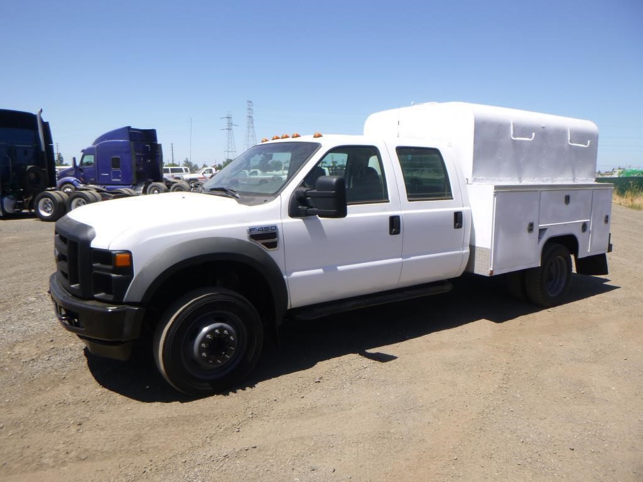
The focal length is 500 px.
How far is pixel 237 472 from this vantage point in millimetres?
2928

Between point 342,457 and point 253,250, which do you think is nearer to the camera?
point 342,457

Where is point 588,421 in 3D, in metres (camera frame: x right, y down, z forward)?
(1.92, 1.30, 3.58)

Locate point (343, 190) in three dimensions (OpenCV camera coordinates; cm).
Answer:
(17, -40, 395)

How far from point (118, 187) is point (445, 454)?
58.3 feet

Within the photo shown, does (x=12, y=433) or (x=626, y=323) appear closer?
(x=12, y=433)

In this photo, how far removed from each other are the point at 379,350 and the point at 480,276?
10.2 ft

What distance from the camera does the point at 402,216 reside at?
4824 mm

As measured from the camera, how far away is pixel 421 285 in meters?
5.47

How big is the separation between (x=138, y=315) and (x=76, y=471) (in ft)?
3.37

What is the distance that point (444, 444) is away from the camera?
325 centimetres

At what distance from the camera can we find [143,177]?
61.2 feet

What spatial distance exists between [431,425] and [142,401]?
218cm

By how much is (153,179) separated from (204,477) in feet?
58.2

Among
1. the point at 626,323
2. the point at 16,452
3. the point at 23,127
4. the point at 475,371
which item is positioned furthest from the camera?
the point at 23,127

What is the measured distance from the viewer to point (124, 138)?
1819 centimetres

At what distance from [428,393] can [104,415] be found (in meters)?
2.45

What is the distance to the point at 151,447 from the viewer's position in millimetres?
3180

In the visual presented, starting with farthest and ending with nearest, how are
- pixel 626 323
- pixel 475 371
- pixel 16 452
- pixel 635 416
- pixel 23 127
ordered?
pixel 23 127, pixel 626 323, pixel 475 371, pixel 635 416, pixel 16 452

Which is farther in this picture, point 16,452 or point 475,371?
point 475,371

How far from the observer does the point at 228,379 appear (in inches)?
155

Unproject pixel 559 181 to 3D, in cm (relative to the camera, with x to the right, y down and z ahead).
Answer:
(315, -79, 656)

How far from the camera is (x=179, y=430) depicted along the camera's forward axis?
3396mm
